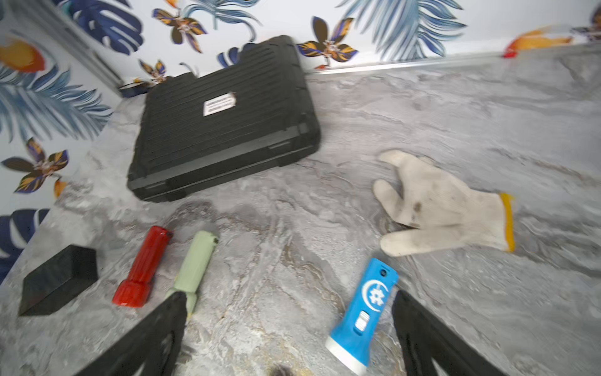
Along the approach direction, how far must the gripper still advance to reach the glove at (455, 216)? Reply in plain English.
Counting only the direction the gripper points, the glove at (455, 216) is ahead of the jaw tips by 17.8 centimetres.
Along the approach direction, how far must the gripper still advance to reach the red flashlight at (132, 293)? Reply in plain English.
Counting only the direction the gripper points, the red flashlight at (132, 293) is ahead of the jaw tips by 16.4 centimetres.
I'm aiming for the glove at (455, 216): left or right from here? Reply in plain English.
Aligning the TCP with the glove at (455, 216) requires a shift to the right.
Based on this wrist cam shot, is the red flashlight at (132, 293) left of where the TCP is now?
Yep.
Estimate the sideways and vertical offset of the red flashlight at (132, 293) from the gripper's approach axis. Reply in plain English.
To center the red flashlight at (132, 293) on the tool axis, the gripper moves 25.7 centimetres to the left and 20.9 centimetres down.
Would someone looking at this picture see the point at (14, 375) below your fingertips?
Yep.
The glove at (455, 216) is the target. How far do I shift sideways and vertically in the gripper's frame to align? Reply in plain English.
The alignment correction needed for the glove at (455, 216) in the gripper's own frame is 22.4 centimetres to the right and 7.7 centimetres down.
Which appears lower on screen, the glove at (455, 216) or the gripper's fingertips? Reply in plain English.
The gripper's fingertips are lower in the picture.
